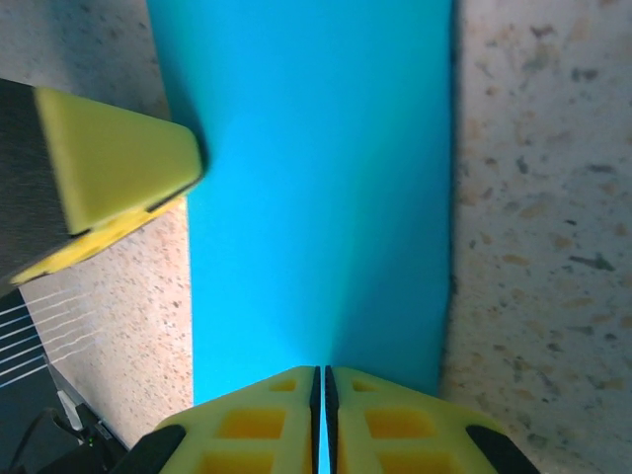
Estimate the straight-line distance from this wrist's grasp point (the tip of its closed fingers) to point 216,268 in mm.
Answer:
50

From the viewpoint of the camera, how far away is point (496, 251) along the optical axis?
0.219 feet

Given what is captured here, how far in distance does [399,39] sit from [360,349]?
0.064m

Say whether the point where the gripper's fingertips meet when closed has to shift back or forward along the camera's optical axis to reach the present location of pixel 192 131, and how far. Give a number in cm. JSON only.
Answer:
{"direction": "forward", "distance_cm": 2.4}

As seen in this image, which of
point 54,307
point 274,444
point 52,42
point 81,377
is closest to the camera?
point 274,444

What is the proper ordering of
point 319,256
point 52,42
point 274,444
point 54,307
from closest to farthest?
point 274,444
point 319,256
point 52,42
point 54,307

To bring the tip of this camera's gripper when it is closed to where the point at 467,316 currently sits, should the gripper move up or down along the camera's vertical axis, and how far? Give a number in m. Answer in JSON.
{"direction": "up", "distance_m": 0.020}

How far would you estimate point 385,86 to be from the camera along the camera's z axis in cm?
7.0

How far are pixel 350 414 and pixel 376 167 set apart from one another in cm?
4.6

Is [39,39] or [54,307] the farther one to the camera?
[54,307]

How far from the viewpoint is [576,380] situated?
6.4 cm

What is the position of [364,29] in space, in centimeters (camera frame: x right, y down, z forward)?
(0.9, -3.8, 7.0)

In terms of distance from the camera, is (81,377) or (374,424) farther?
(81,377)

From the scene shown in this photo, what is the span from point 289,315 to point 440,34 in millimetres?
71

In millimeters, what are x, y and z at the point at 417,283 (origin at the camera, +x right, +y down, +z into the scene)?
(20, 9, 77)

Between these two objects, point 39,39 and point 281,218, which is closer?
point 281,218

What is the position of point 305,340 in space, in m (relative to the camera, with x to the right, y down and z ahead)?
(-0.003, 0.025, 0.099)

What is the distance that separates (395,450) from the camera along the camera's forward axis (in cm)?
5.7

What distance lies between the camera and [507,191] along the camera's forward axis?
6.2 centimetres

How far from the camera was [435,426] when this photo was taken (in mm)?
62

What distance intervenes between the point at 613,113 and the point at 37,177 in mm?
111

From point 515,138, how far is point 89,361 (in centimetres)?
42.8

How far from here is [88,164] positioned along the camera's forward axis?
3.66 inches

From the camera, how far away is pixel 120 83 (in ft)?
0.467

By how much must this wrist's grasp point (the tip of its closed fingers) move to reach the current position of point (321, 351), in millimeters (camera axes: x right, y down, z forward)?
(0, -7, 4)

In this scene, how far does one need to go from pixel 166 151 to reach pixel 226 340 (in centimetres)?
6.0

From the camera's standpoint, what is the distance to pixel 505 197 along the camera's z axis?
63 mm
